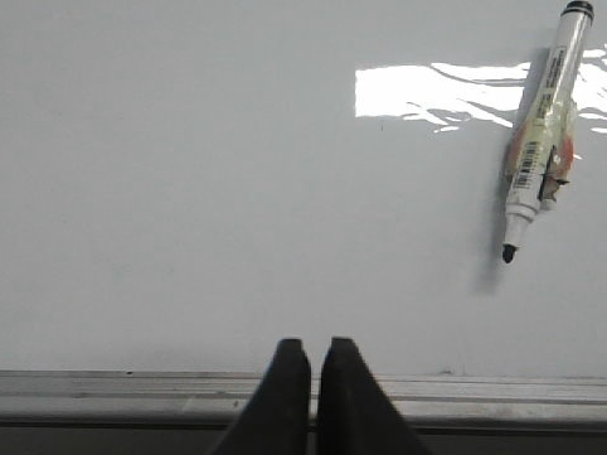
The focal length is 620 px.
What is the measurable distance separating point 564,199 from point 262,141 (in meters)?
0.152

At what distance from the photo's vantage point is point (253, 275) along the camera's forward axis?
11.53 inches

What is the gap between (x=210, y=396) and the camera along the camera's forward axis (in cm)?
27.7

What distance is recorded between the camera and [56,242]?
29.6cm

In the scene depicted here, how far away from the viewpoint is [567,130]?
29.1cm

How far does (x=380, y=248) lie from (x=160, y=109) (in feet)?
0.431

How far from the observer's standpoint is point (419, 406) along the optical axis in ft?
0.905

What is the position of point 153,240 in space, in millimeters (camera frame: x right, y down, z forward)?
(-71, 6, 297)

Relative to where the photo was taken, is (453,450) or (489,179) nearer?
(453,450)

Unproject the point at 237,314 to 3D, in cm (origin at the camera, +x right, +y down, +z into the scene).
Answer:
(-3.0, 4.0, 28.8)

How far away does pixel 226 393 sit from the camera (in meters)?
0.278

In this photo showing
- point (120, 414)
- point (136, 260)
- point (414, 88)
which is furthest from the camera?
point (414, 88)

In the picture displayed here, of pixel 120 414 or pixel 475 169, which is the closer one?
pixel 120 414

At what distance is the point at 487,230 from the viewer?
299 millimetres

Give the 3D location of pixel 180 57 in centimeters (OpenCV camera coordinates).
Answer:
(-6.4, -8.8, 32.2)

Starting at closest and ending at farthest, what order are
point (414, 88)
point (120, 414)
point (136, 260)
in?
point (120, 414)
point (136, 260)
point (414, 88)

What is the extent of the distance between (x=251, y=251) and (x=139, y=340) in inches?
2.53

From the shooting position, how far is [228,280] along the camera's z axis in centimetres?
29.2

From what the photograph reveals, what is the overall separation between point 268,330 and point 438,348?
7.8cm

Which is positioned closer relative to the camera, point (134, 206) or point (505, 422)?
point (505, 422)

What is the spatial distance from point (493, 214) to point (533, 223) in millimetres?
20

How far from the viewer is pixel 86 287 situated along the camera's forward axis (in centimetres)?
29.1

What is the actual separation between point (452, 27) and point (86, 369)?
0.815 feet
